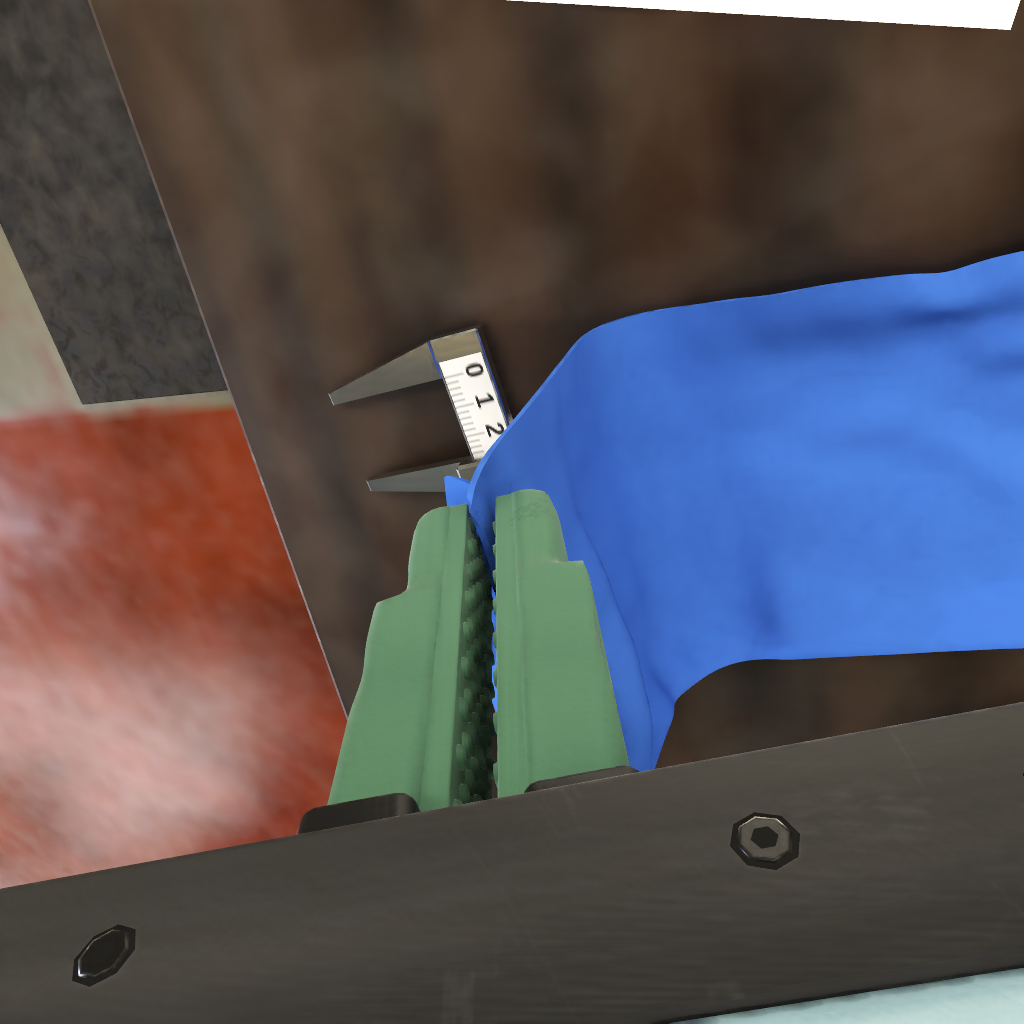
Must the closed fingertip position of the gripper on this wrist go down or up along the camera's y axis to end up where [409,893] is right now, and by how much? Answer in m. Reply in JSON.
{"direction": "down", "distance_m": 0.023}

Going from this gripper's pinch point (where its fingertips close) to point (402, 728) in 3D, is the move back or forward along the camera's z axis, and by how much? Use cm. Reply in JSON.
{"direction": "back", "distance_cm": 5.9}

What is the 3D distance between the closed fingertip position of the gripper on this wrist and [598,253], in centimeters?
10.4

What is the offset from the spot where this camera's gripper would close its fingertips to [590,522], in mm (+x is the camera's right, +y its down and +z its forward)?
(25, -3, 60)

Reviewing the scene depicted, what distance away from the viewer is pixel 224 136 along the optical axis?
0.741ft

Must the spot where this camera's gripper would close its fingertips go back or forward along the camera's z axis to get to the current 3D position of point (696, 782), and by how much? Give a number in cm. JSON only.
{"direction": "back", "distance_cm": 9.1}

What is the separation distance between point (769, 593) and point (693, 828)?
202 millimetres

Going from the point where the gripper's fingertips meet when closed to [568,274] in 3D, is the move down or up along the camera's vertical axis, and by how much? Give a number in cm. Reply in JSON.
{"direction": "up", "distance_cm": 7.3}

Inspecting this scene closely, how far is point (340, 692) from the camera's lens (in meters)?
0.33

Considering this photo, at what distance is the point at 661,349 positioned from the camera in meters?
0.22

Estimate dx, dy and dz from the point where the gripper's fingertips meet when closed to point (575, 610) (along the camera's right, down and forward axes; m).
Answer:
(0.012, 0.008, -0.044)

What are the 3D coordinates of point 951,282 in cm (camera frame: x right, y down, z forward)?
(10.8, -5.6, 19.2)

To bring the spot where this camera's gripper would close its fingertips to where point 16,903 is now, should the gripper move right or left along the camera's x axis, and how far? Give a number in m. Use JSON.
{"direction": "left", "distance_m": 0.038}

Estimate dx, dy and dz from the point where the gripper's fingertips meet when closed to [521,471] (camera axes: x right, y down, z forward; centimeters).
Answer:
(0.5, -1.4, 0.2)

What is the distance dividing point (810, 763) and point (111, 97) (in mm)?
1307

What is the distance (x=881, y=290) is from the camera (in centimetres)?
19.5

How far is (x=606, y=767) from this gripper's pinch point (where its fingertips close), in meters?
0.07

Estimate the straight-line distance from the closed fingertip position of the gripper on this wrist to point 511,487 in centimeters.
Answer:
1.1

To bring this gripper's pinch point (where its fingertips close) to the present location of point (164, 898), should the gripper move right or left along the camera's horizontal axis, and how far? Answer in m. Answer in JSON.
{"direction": "left", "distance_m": 0.025}

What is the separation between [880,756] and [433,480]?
209 millimetres
